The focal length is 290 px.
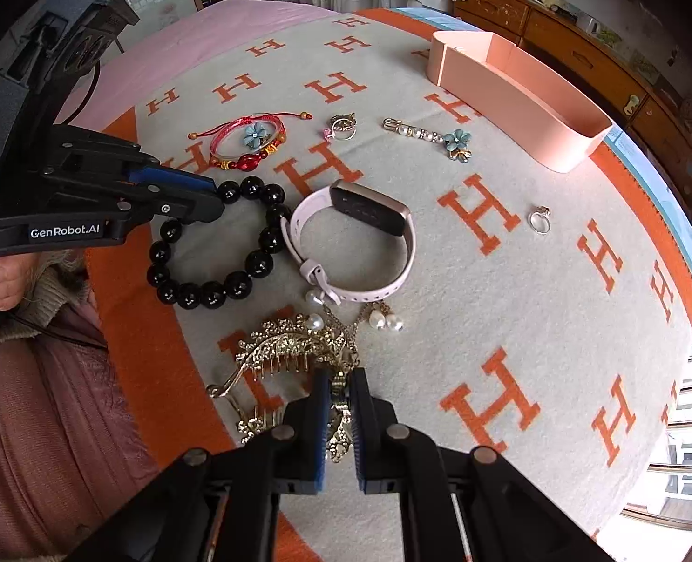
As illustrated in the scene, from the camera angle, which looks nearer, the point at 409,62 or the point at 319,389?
the point at 319,389

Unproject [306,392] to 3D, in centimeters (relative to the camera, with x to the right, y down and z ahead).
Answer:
(-1.9, 5.3, 12.8)

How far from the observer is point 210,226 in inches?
6.46

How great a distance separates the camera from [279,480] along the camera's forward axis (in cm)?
6.0

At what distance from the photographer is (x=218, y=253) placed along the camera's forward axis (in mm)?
157

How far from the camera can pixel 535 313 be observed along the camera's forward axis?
0.449ft

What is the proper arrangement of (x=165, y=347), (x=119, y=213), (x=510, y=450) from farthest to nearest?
(x=165, y=347), (x=510, y=450), (x=119, y=213)

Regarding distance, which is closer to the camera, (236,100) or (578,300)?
(578,300)

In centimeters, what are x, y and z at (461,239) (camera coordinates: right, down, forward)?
(6.7, -2.5, 15.5)

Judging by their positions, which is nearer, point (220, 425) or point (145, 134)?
point (220, 425)

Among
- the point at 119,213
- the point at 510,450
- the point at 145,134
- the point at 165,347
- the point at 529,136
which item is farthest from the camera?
the point at 145,134

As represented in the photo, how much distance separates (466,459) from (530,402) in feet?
0.28

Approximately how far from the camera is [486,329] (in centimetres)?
13.5

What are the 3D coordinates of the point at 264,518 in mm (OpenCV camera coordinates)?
(-17, 50, 43)

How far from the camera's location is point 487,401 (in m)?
0.12

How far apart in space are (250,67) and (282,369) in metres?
0.33

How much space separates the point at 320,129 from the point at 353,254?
0.364 feet

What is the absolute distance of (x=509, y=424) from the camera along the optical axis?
0.12 m

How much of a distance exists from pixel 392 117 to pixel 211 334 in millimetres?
201

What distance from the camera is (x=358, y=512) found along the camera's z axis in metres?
0.10

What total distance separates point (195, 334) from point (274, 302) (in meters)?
0.05

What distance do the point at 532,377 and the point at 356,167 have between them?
165 mm

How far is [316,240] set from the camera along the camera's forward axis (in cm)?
15.6
